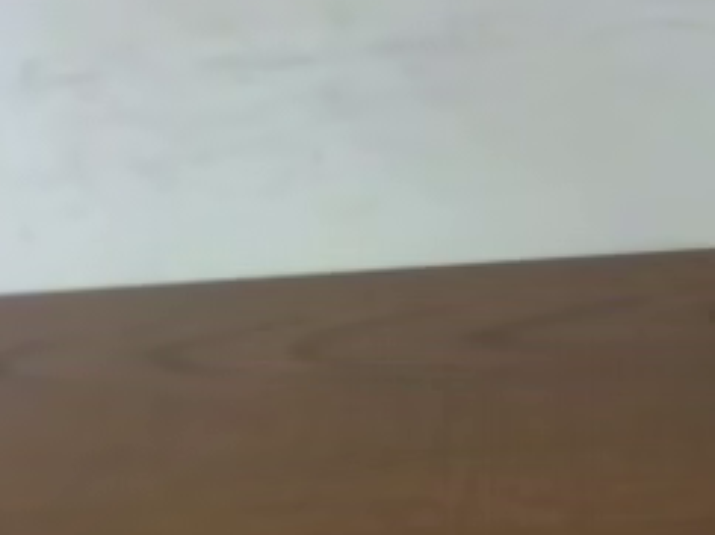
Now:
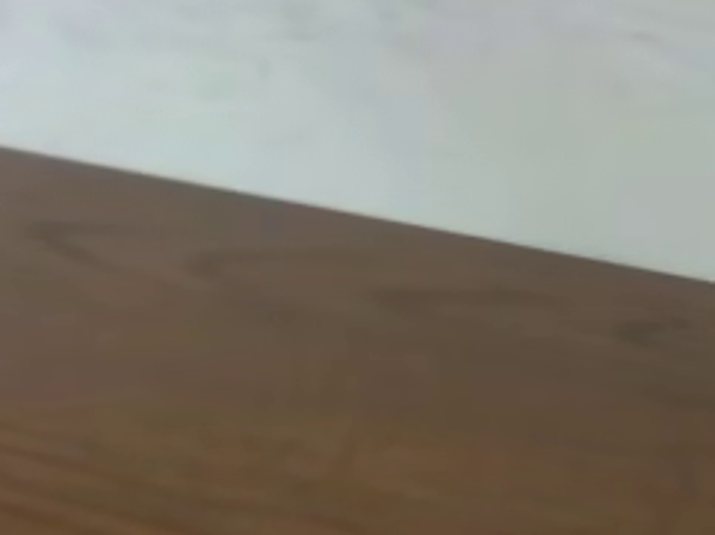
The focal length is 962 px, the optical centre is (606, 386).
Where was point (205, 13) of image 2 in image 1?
[253, 117]
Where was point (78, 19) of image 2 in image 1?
[146, 154]
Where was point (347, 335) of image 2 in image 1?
[447, 383]
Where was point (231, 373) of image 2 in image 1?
[348, 445]
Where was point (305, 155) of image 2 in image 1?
[375, 223]
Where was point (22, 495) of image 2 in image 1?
out of view
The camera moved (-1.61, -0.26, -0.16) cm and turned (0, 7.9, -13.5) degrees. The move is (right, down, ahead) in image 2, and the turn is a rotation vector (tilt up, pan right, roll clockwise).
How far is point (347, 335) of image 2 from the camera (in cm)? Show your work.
Same point in image 1: (447, 383)
Lens distortion: small
With the camera's turn undone = (447, 383) rotated by (0, -7.9, 13.5) degrees = (313, 329)
Parallax in x = 313 - 347 = -34 px
Pixels from centre = 313 - 606 = -293 px
Depth = (focal length * move right - pixels from centre * move ahead) / parallax = (962 * (-1.61) - (-293) * (-0.16)) / (-34) = (-1548.82 - 46.88) / (-34) = -1595.7 / (-34) = 46.9 cm
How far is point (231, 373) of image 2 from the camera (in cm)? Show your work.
Same point in image 1: (348, 445)
Lens distortion: small
With the camera's turn undone = (348, 445) rotated by (0, -7.9, 13.5) degrees = (193, 367)
Parallax in x = 193 - 231 = -38 px
Pixels from centre = 193 - 606 = -413 px
Depth = (focal length * move right - pixels from centre * move ahead) / parallax = (962 * (-1.61) - (-413) * (-0.16)) / (-38) = (-1548.82 - 66.08) / (-38) = -1614.9 / (-38) = 42.5 cm
